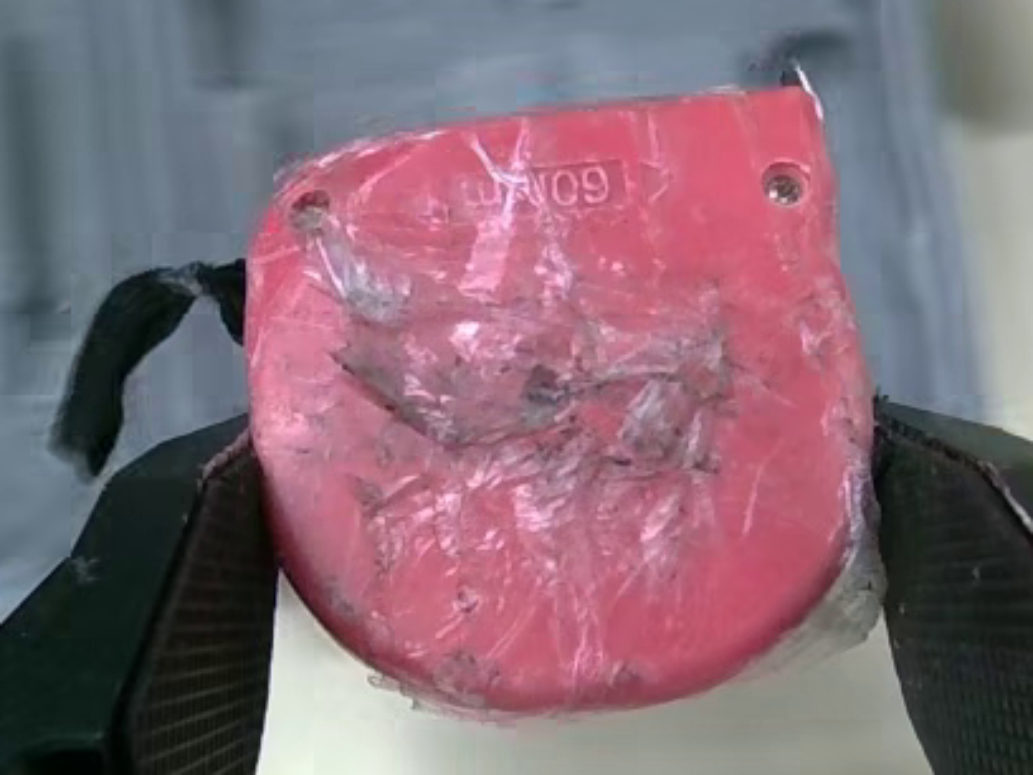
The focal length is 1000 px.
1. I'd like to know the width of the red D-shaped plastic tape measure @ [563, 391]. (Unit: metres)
I'd estimate 0.055 metres.
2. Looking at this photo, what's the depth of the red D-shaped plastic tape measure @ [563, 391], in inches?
It's roughly 3.5 inches from the lens.
